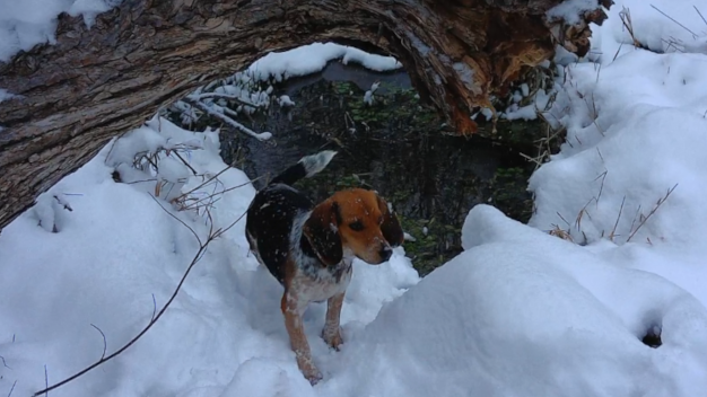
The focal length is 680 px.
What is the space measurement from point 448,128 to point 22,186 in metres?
3.32

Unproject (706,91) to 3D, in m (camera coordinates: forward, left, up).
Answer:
(4.24, -2.31, 0.70)

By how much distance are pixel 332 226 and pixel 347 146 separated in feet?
7.45

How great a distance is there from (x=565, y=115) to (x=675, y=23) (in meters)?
1.21

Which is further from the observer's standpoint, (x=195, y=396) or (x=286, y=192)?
(x=286, y=192)

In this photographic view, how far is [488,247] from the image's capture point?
2.81 metres

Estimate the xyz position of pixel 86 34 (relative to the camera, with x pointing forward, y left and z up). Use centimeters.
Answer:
(178, 66, 41)

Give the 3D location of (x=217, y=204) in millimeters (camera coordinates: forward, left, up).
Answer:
(4004, 769, -37)

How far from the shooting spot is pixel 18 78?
1.78 m

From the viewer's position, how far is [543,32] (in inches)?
78.4

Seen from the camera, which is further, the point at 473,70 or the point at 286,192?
the point at 286,192

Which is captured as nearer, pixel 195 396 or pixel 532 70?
pixel 195 396

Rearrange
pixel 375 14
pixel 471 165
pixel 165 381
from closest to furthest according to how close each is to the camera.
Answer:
pixel 375 14 < pixel 165 381 < pixel 471 165

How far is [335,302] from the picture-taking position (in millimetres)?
2990

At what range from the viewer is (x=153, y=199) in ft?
11.8

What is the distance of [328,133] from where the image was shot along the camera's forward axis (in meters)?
4.92

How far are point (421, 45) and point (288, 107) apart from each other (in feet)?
10.7

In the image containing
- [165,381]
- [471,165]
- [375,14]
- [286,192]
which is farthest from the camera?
[471,165]

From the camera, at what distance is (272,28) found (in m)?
2.11

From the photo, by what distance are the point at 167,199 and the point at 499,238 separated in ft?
6.07

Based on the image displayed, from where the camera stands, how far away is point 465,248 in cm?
353

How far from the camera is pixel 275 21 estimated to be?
2.09 m

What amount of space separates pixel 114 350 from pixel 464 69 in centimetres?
165
